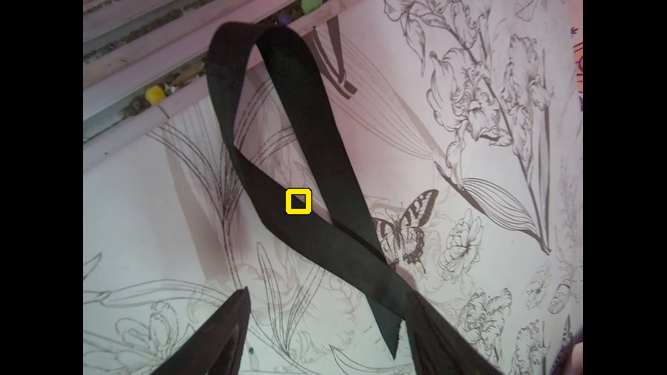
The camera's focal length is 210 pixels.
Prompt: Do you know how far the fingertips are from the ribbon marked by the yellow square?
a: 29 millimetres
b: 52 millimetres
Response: b

